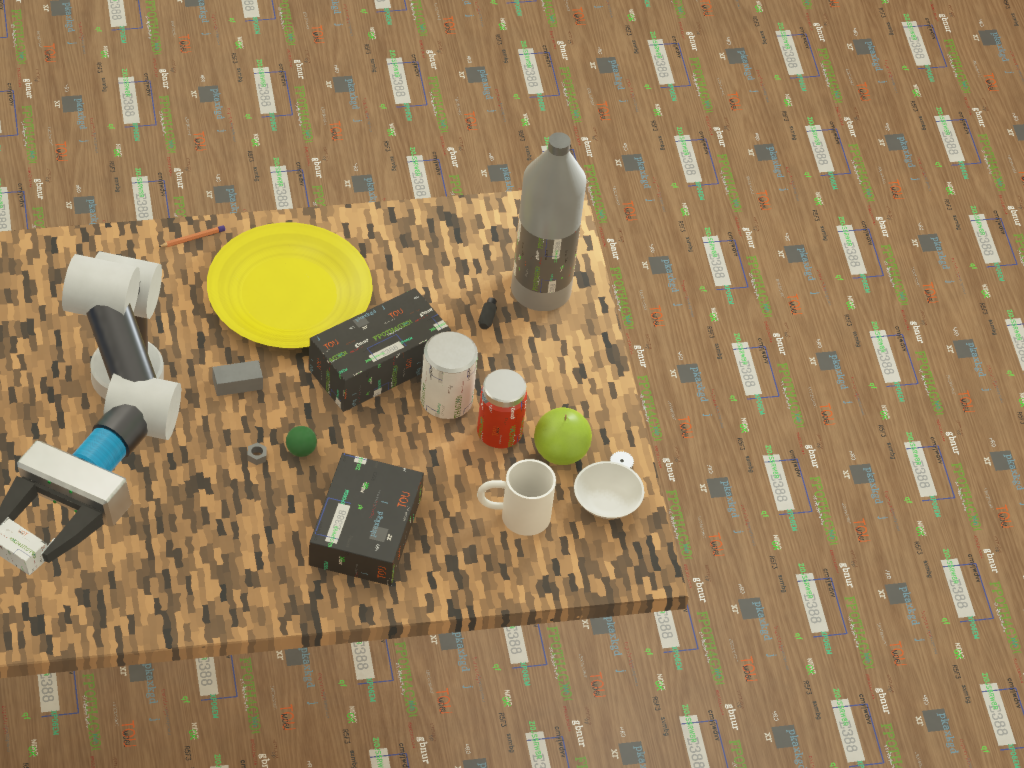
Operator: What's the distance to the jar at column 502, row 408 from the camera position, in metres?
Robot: approx. 4.37 meters
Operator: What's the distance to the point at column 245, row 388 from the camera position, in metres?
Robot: approx. 4.46 meters
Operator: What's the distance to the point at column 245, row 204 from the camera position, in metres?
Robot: approx. 5.64 meters
